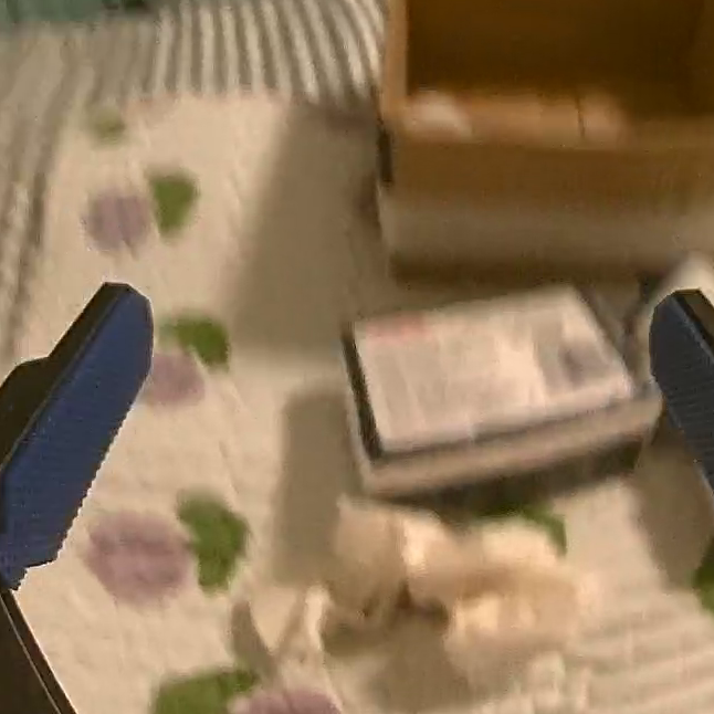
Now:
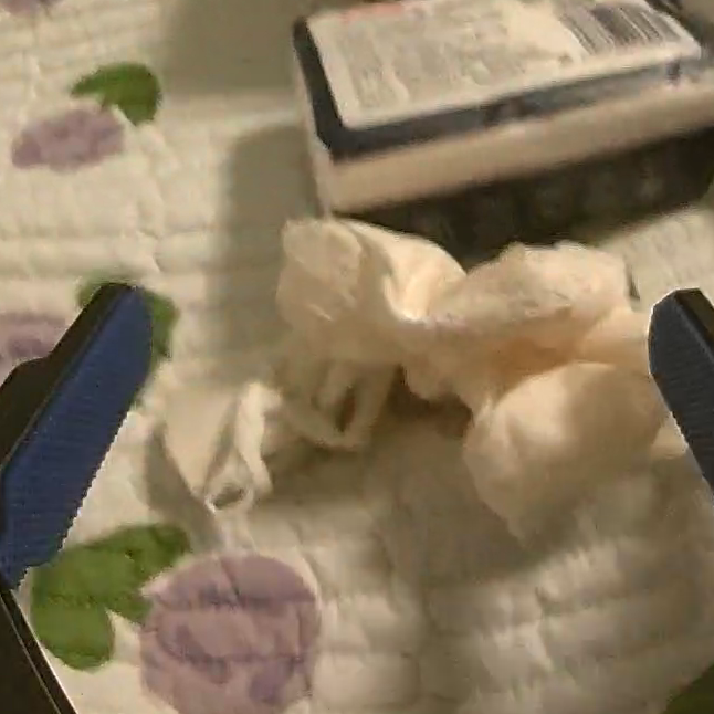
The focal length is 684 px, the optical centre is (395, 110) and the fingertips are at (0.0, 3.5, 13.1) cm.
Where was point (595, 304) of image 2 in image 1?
[526, 570]
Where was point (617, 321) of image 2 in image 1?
[544, 568]
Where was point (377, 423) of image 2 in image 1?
[389, 615]
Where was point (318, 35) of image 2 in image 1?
[362, 352]
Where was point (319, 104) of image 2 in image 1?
[362, 410]
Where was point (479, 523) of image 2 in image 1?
[448, 677]
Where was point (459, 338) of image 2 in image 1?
[445, 581]
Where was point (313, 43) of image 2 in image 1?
[357, 357]
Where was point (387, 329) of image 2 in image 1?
[400, 568]
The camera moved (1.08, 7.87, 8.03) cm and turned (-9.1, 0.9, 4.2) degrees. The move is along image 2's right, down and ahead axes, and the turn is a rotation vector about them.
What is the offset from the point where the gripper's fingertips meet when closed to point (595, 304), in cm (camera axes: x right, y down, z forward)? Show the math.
Match in image 1: (526, 570)
Lens distortion: too large to triangulate
Estimated depth ≈ 12.2 cm
Right of the camera ≈ 3.8 cm
Down from the camera ≈ 3.7 cm
From the fingertips = (right, down, depth) - fingertips = (3.8, 3.7, 12.2) - (0.0, 3.5, 13.1) = (3.8, 0.2, -0.9) cm
Between the fingers? maybe
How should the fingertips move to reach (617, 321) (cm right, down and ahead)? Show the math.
Match in image 1: (544, 568)
Lens distortion: too large to triangulate
Estimated depth ≈ 12.2 cm
Right of the camera ≈ 4.3 cm
Down from the camera ≈ 4.1 cm
From the fingertips = (right, down, depth) - fingertips = (4.3, 4.1, 12.2) - (0.0, 3.5, 13.1) = (4.3, 0.6, -0.9) cm
Between the fingers? maybe
